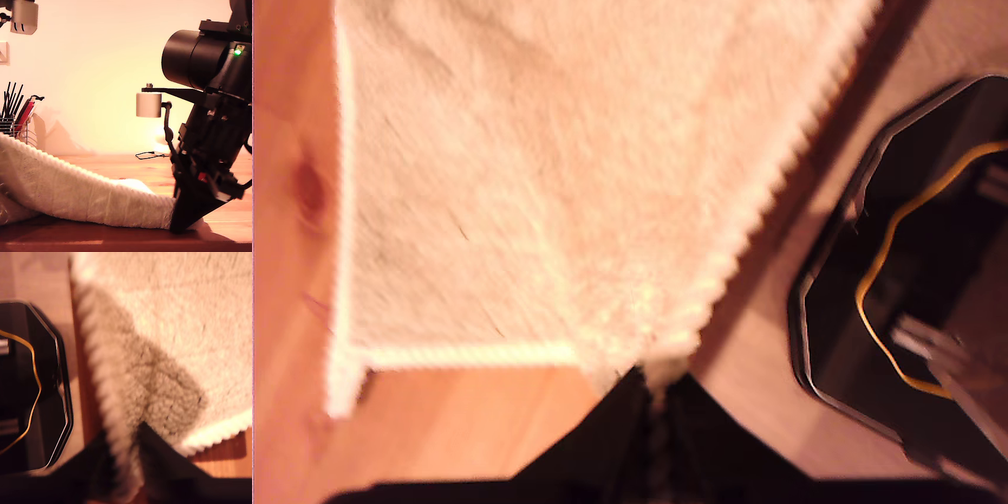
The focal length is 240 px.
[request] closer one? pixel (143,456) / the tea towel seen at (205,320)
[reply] pixel (143,456)
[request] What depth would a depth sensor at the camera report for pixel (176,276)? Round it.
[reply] about 14 cm
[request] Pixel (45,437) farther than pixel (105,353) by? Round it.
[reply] about 62 cm
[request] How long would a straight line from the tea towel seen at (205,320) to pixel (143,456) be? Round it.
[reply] about 9 cm
